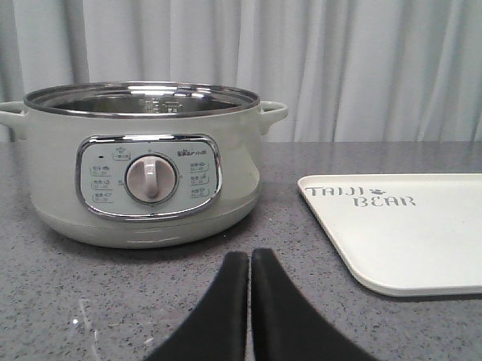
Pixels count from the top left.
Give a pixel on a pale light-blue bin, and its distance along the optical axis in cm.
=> This photo doesn't show any pale light-blue bin.
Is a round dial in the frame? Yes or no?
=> Yes
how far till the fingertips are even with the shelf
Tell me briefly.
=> I'd need a view that shows the shelf, and this one doesn't.
